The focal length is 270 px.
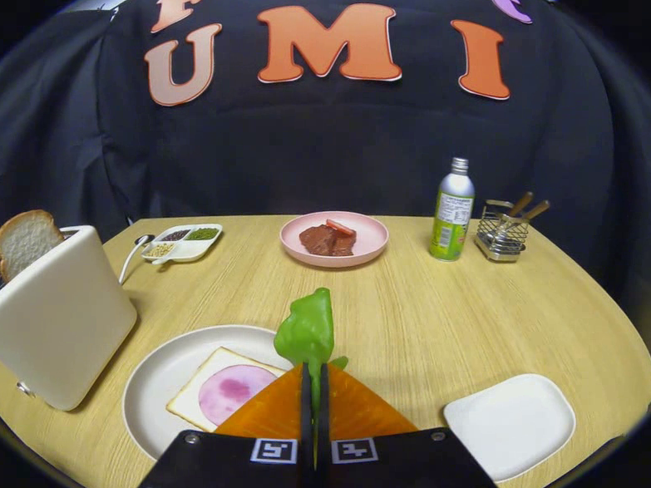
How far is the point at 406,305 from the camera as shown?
0.364 metres

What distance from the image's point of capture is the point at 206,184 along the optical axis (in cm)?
83.4

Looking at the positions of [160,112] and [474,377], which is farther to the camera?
[160,112]

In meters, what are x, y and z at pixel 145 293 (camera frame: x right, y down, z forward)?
(-0.306, 0.092, 0.383)

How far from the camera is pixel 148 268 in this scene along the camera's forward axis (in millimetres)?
454

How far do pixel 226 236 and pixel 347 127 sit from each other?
444mm

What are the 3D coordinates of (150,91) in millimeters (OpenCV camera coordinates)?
(-596, -620, 652)

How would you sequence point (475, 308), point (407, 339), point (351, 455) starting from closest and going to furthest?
point (351, 455) < point (407, 339) < point (475, 308)

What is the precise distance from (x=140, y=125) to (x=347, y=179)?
0.790 meters

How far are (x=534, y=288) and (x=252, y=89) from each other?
2.785 feet

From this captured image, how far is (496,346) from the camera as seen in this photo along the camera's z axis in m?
0.268

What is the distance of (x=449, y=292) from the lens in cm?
38.5

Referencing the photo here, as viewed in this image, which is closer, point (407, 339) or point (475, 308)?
point (407, 339)

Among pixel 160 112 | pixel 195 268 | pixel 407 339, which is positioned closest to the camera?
pixel 407 339

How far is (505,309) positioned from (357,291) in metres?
0.232

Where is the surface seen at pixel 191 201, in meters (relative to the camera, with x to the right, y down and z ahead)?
(-0.477, -0.179, 0.885)

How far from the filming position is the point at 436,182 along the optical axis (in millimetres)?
697

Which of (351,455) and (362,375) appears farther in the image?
(362,375)

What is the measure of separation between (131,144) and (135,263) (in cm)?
65.3

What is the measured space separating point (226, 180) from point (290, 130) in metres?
0.282

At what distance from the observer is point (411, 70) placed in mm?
533

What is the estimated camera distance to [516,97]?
1.625 feet

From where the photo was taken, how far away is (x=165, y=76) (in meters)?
0.615
